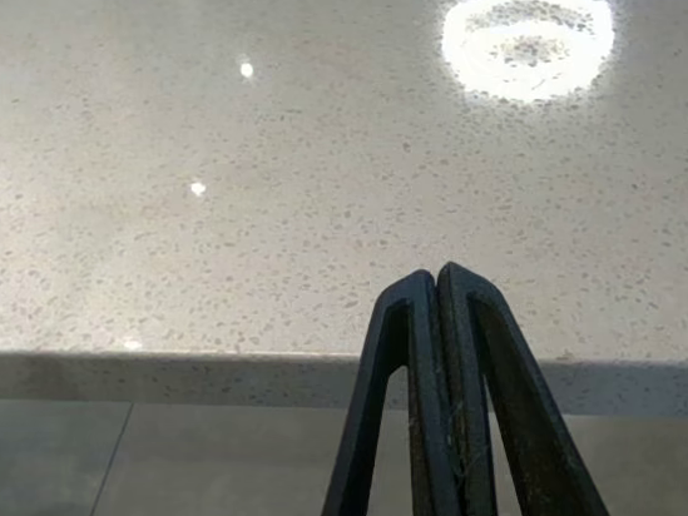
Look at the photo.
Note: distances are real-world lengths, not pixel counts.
**Checking: how far is the spot at (182, 84) from the spot at (158, 129)? Reply in plain English.**
The spot at (158, 129) lies at a distance from the spot at (182, 84) of about 1.9 inches.

**How far apart, point to point, are the spot at (223, 432) and the spot at (207, 330)? Reply in plain English.**
In the real scene, the spot at (223, 432) and the spot at (207, 330) are separated by 38.8 inches, point to point.

**How far into the scene is the spot at (207, 330), counting from the camera? Reply in plain English.**
By my estimate, the spot at (207, 330) is 14.0 inches from the camera.

**Is the spot at (295, 471) nearer the camera than the spot at (238, 168), or is it the reverse? Reply in plain English.**
The spot at (295, 471) and the spot at (238, 168) differ in depth, and the closer of them is the spot at (238, 168).

**So how far away from us is the spot at (182, 84) in this picture? Reply in plain English.**
The distance between the lens and the spot at (182, 84) is 20.3 inches.

